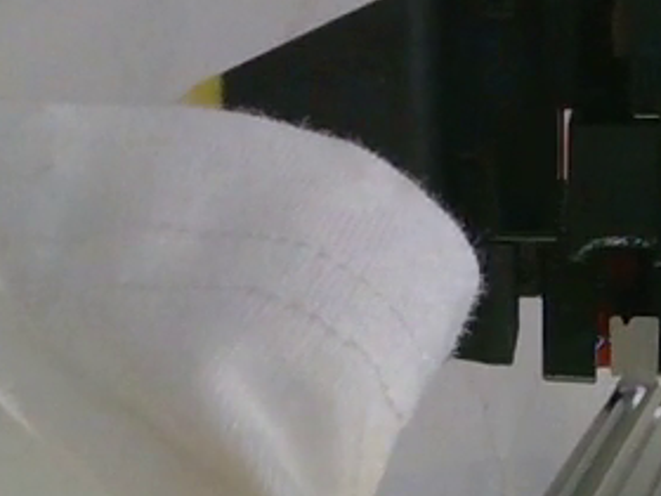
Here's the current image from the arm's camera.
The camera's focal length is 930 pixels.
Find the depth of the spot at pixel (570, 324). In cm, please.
15.5 centimetres
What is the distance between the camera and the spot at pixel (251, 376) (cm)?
7.2 centimetres
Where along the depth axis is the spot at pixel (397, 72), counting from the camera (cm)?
13.7 centimetres
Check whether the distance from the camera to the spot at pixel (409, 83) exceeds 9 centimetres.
yes
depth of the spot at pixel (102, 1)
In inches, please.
15.5 inches
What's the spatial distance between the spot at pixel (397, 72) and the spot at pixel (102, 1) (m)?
0.291 metres
